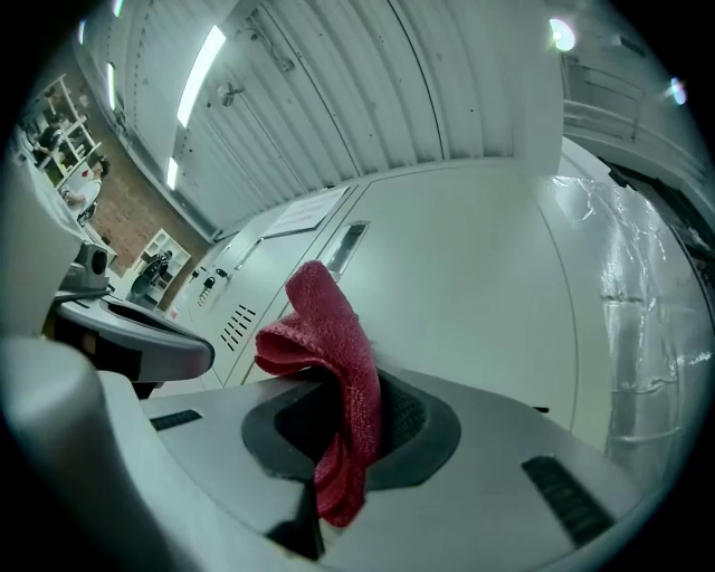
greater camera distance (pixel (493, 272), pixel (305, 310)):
pixel (493, 272)
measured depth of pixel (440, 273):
0.13 m
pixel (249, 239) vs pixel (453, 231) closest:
pixel (453, 231)
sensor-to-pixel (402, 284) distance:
0.14 m
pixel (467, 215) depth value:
0.16 m
